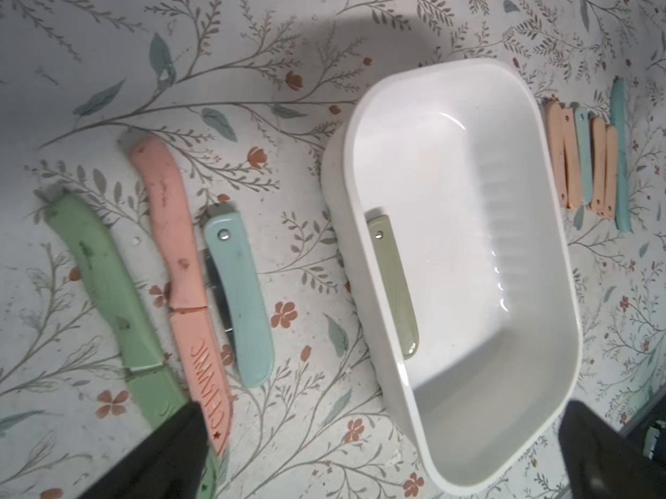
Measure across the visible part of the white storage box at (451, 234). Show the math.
Actual size ~ 24.2 cm
Edge pixels: (413, 69), (506, 470)
Size in the image = sqrt((506 - 413)**2 + (470 - 69)**2) = 412 px
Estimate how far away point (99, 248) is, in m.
0.17
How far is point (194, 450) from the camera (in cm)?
8.9
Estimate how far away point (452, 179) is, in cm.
29.5
